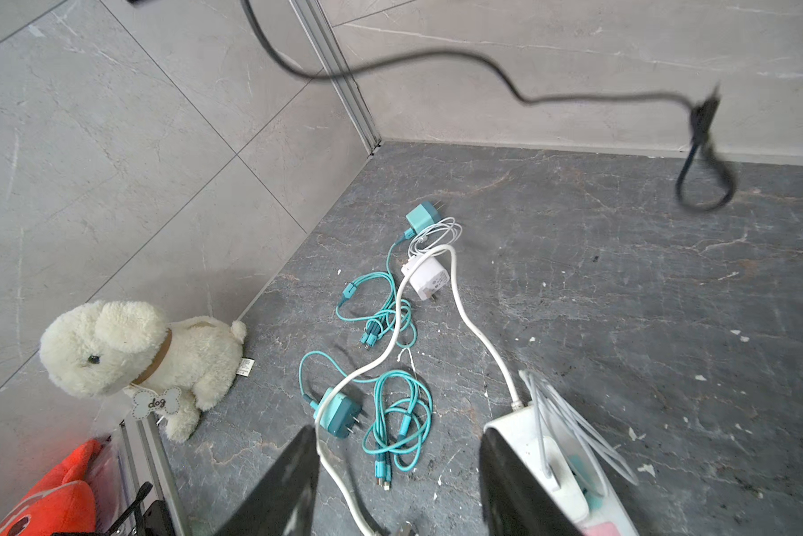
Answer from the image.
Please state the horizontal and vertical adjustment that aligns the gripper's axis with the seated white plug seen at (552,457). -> right: 114 mm, then down: 135 mm
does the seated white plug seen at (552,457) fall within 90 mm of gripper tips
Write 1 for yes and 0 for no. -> 0
